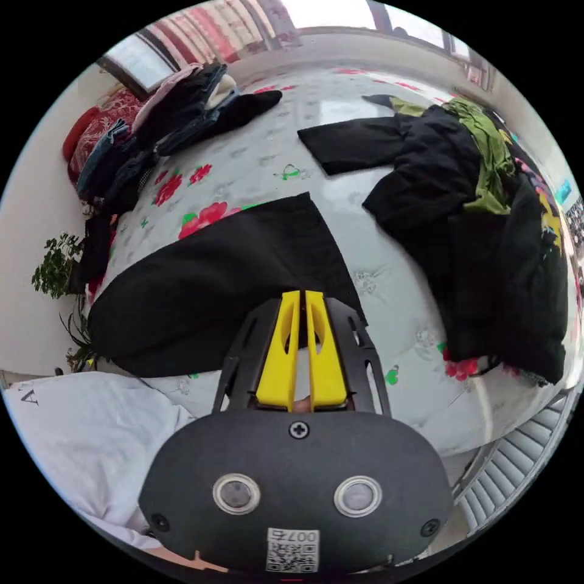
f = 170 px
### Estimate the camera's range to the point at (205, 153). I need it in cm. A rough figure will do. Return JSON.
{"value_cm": 48}

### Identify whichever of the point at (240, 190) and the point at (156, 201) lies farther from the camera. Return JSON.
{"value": "point at (156, 201)"}

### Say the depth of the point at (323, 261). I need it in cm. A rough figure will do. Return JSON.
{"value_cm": 28}

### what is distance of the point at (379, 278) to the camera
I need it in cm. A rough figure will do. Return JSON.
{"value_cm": 25}

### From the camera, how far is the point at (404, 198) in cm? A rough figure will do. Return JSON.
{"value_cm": 22}

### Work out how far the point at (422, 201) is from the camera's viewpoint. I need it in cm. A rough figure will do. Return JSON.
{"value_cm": 20}

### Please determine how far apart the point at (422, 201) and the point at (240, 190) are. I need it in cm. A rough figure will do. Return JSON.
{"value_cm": 39}

